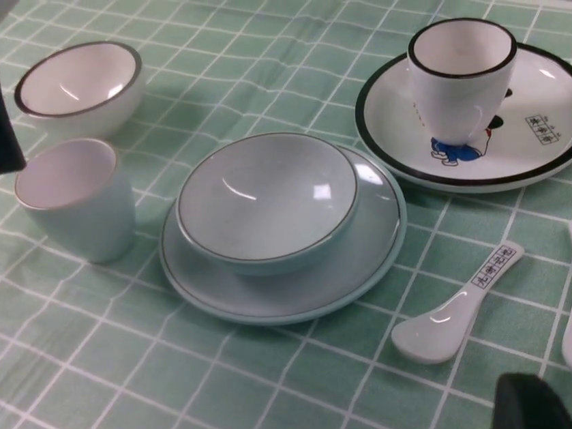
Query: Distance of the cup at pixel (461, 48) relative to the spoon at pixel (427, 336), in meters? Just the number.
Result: 0.230
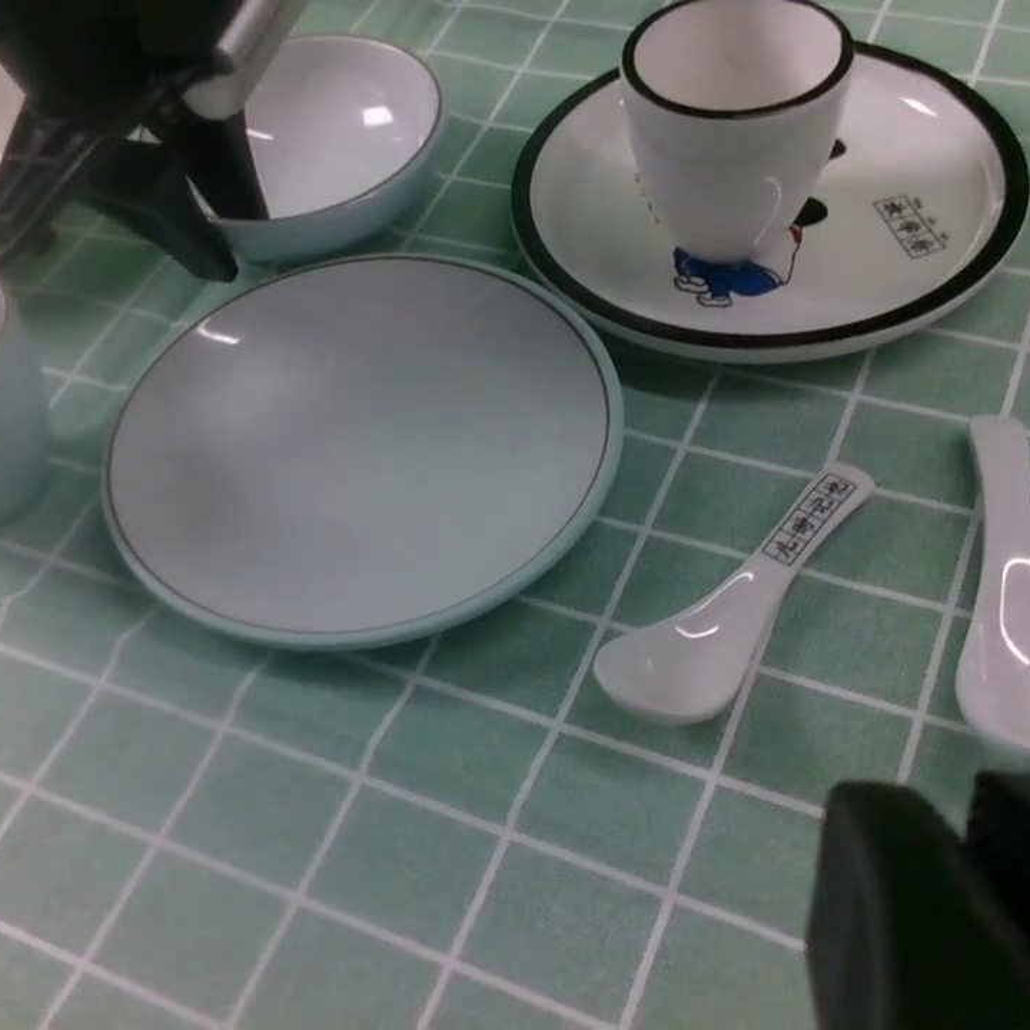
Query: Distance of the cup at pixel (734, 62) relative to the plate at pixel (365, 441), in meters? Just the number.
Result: 0.189
